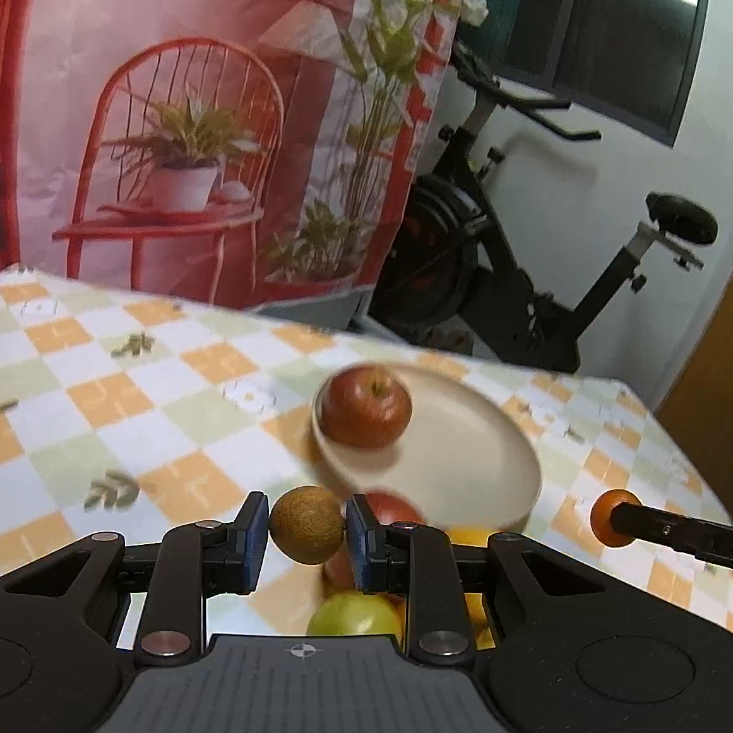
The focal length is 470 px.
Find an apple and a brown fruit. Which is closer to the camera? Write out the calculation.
Apple: pixel (364, 411), depth: about 32.8 cm
Brown fruit: pixel (305, 523), depth: about 15.0 cm
Depths: 15.0 < 32.8
Closer: brown fruit
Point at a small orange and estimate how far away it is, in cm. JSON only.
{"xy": [610, 500], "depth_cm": 23.9}
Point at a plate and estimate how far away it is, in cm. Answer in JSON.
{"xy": [463, 463], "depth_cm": 37.7}
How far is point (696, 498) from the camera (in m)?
0.405
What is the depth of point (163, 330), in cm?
44.5
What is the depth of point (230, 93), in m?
0.734
